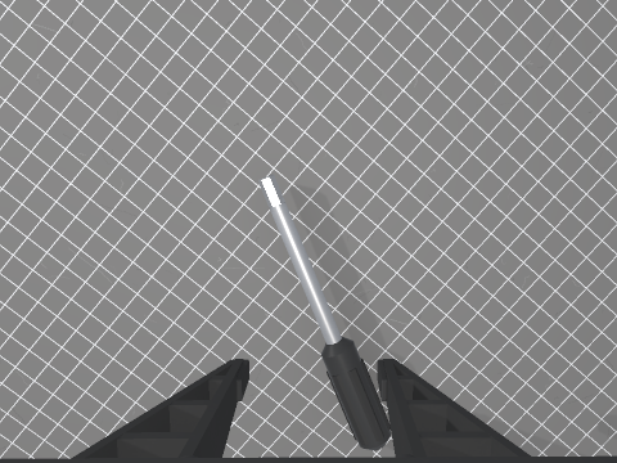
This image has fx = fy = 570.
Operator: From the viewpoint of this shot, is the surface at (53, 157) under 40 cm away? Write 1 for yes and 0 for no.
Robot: 1
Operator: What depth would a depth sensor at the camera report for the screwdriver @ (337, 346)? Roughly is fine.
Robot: 19 cm
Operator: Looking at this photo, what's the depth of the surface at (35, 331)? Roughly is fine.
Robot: 21 cm
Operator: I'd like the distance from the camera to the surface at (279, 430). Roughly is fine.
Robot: 21 cm
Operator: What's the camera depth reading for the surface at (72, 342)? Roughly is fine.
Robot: 21 cm
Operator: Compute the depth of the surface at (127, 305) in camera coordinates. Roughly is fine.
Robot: 20 cm
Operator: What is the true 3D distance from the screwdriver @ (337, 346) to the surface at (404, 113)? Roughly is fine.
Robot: 8 cm
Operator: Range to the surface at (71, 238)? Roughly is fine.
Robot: 20 cm
